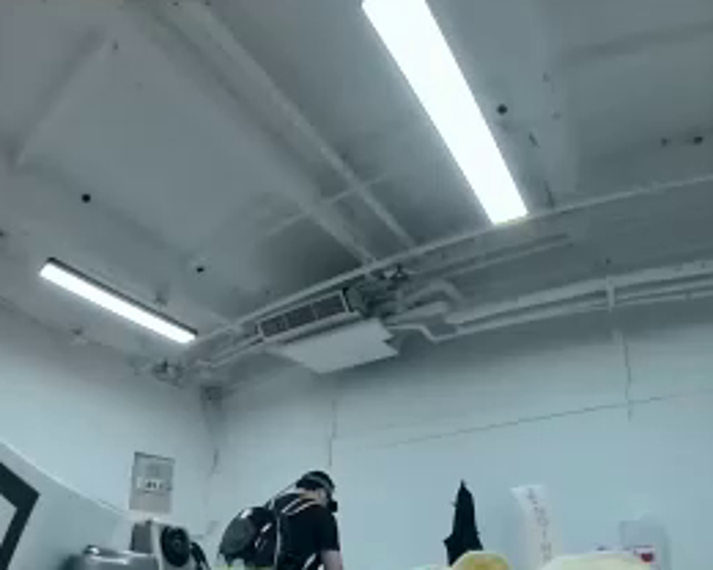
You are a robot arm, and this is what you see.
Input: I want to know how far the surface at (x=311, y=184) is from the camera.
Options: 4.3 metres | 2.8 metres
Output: 2.8 metres
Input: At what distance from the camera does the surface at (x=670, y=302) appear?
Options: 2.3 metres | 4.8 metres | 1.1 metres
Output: 2.3 metres
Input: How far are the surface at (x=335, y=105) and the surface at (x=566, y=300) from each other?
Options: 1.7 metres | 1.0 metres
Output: 1.7 metres
